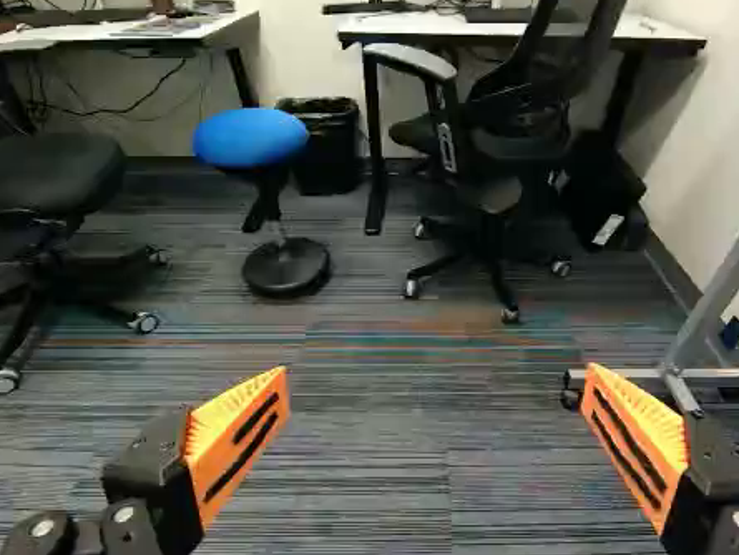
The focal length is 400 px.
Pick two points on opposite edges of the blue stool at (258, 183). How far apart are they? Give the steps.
True size ≈ 60.9 cm
Edges: (245, 108), (278, 296)
Apparent size = √((278 - 245)² + (296 - 108)²) = 191 px
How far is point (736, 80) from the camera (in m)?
1.200
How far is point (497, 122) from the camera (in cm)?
106.3
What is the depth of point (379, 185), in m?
1.937
